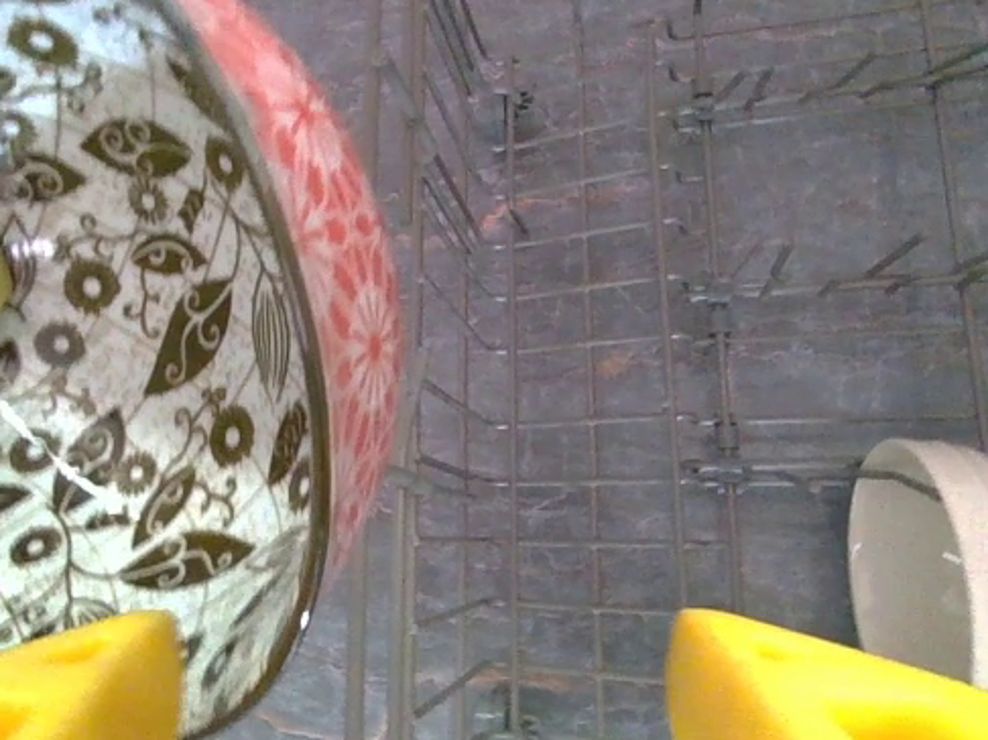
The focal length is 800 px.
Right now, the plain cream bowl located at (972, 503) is 9.9 in from the gripper tips.
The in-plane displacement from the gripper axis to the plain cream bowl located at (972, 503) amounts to 7.2 in right and 3.5 in down.
